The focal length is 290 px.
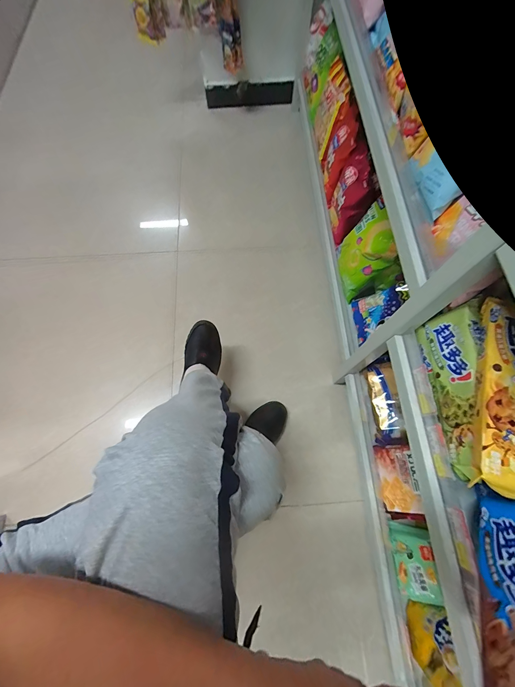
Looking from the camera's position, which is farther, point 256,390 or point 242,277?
point 242,277

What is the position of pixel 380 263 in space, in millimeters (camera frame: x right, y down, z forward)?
(293, -190, 695)

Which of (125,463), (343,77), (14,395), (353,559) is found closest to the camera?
(125,463)

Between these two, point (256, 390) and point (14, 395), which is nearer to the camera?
point (256, 390)

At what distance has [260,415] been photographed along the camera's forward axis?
0.807 metres

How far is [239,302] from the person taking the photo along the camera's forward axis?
985 mm

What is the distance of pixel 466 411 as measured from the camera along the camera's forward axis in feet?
1.206

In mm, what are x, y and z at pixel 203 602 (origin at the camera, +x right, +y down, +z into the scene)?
(-48, 230, 259)

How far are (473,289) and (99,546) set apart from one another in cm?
48.6

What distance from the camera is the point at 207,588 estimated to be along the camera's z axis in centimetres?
26.0

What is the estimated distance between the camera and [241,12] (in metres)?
0.958

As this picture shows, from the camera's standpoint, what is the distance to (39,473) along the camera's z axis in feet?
2.921

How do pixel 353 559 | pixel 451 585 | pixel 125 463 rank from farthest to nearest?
pixel 353 559 → pixel 451 585 → pixel 125 463

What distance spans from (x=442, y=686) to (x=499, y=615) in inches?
12.91

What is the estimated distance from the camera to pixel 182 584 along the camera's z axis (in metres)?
0.251

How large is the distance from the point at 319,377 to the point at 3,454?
3.268ft

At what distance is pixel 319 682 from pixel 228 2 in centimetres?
147.2

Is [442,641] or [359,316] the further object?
[359,316]

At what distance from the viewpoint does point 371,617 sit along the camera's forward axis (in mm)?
658

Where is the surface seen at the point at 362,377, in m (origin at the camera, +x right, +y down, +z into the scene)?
(0.263, 0.085, 0.726)

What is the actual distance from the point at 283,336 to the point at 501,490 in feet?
2.379

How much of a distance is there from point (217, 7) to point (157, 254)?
78.0cm

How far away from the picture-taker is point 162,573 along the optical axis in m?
0.243
